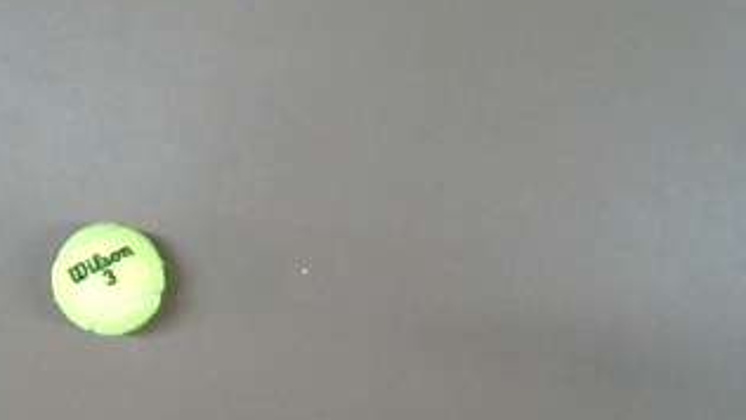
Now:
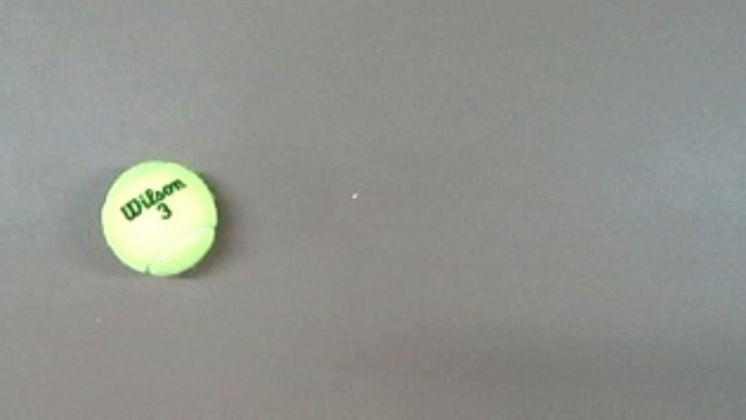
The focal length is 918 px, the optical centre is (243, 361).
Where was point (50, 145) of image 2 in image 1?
[12, 193]
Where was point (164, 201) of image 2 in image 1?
[110, 268]
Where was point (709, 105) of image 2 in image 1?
[660, 217]
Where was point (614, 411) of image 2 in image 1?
out of view
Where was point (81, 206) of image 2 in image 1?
[36, 256]
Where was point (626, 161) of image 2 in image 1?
[574, 264]
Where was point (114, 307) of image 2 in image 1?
[60, 356]
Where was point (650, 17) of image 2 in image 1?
[610, 126]
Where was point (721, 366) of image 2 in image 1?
out of view
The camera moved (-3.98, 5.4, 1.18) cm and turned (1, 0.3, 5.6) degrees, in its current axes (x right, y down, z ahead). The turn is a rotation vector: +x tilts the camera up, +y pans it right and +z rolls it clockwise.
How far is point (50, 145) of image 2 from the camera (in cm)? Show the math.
In image 1: (12, 193)
Lens distortion: small
With the camera's turn undone = (12, 193) rotated by (-1, -0.3, -5.6) degrees = (-7, 233)
Parallax in y = 233 - 145 = 88 px
Pixels from centre = 233 - 361 = -128 px
Depth = (focal length · move down - pixels from centre · move ahead) / parallax = (918 · 5.4 - (-128) · 1.18) / 88 = (4957.2 - (-151.04)) / 88 = 5108.24 / 88 = 58.0 cm
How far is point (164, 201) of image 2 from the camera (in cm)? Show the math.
In image 1: (110, 268)
Lens distortion: small
With the camera's turn undone = (110, 268) rotated by (-1, -0.3, -5.6) degrees = (98, 298)
Parallax in y = 298 - 201 = 97 px
Pixels from centre = 298 - 361 = -63 px
Depth = (focal length · move down - pixels from centre · move ahead) / parallax = (918 · 5.4 - (-63) · 1.18) / 97 = (4957.2 - (-74.34)) / 97 = 5031.54 / 97 = 51.9 cm
